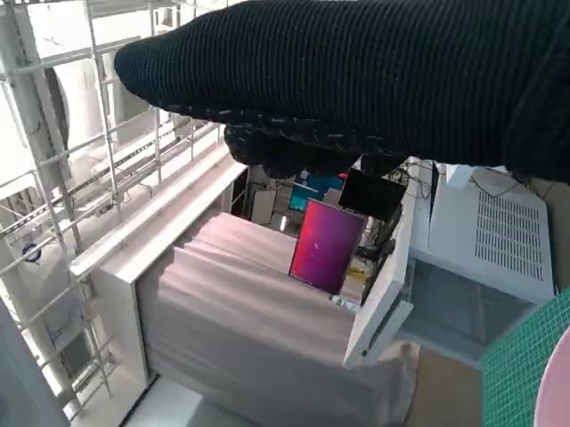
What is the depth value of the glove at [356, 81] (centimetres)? 7.0 centimetres.
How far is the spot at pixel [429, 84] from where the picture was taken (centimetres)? 6.6 centimetres.
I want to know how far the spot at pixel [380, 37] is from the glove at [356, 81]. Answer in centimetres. 0.9 centimetres.
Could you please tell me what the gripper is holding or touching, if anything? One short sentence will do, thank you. It seems to have a black ribbed fabric item, probably a glove, though the point of contact isn't clearly visible.
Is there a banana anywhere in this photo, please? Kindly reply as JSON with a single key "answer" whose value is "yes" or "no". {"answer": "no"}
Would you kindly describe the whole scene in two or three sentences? The view is tilted and shows an indoor space with a table covered by a pale greyish-pink cloth, and a screen glowing purple and red beyond it. White wire grid panels stand on the left, and a white cabinet-like box with vents is on the right. A dark ribbed fabric item fills much of the top, and a green gridded surface and a pink curved edge show at the lower right.
